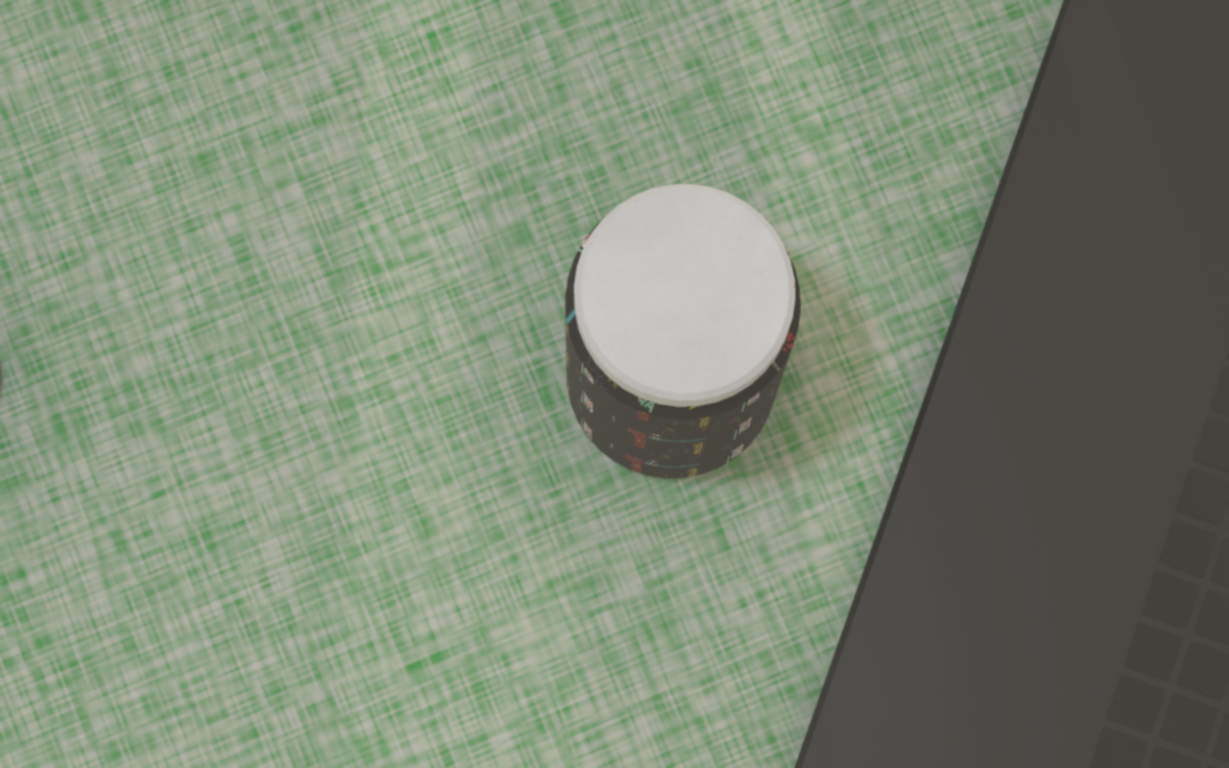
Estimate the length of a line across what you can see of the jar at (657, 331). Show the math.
Actual size ≈ 7.2 cm
Opposite edges: (566, 331), (797, 331)
Size in the image = 797 − 566 = 231 px
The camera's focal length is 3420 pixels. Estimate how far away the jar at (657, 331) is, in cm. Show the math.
Distance from the camera = focal length × actual size / size in the image = 3420 × 7.2 / 231 = 106.6 cm
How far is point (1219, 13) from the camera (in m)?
1.21
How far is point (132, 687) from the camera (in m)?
1.18
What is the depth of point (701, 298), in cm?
104.8
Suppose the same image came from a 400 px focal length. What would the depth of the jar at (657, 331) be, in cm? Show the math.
Distance from the camera = focal length × actual size / size in the image = 400 × 7.2 / 231 = 12.5 cm
